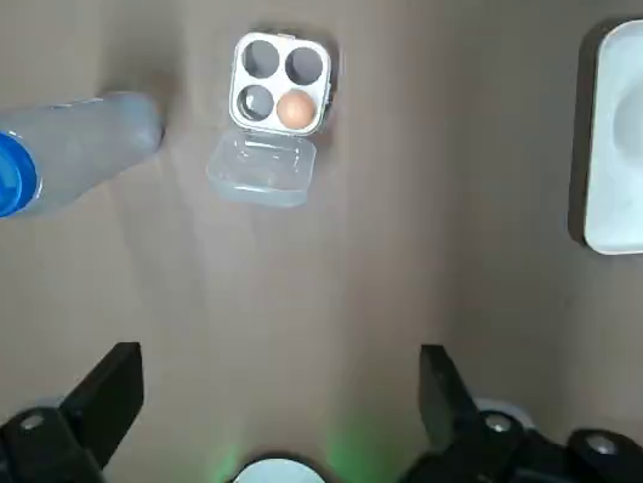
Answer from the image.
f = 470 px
up/down in my cam frame to face the open egg box at (280, 83)
a: down
b: up
b
which way to nudge the arm for the open egg box at (280, 83), left or right
a: right
b: left
b
How far ahead, along the approach direction, is the open egg box at (280, 83) from the gripper fingers?
a: 0.37 m
b: 0.18 m
a
